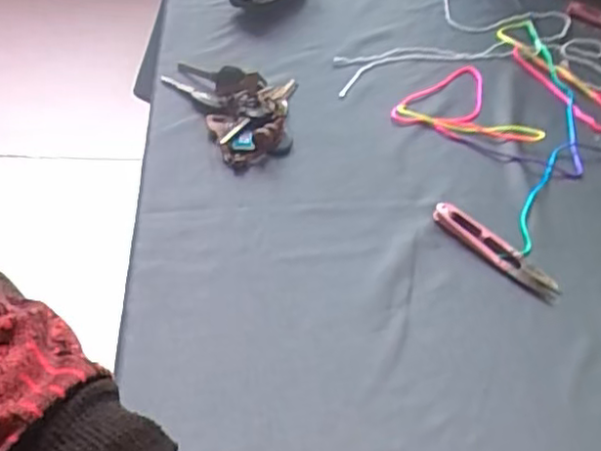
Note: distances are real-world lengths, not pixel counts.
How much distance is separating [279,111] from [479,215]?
0.192 m

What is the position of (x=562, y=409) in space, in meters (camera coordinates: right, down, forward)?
(0.156, 0.110, 0.413)

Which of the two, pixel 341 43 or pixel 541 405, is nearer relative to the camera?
pixel 541 405

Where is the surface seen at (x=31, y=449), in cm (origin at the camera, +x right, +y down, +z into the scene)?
(-9.5, 7.9, 23.6)

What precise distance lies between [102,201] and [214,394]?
93.8 centimetres

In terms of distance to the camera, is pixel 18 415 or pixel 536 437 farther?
pixel 536 437

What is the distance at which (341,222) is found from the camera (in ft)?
1.666

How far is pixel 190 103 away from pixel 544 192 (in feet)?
1.029

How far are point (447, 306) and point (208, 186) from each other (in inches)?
7.83

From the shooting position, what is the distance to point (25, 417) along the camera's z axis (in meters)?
0.239

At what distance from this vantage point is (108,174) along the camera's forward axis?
3.935ft

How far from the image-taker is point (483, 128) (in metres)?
0.618

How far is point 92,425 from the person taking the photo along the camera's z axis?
9.80 inches

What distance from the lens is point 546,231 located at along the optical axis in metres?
0.525

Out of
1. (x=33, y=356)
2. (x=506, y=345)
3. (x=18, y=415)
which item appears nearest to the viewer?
(x=18, y=415)

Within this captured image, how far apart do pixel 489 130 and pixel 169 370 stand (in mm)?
367

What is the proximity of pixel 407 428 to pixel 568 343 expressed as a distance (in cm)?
13.3

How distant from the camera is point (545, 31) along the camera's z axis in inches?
30.68

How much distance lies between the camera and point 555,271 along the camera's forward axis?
1.630ft

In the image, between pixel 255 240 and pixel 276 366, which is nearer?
pixel 276 366

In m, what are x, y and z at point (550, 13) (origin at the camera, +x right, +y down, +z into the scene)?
(0.298, -0.253, 0.820)

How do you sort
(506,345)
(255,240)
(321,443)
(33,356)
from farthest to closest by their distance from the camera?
(255,240)
(506,345)
(321,443)
(33,356)

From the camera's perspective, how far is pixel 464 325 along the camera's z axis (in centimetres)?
44.9
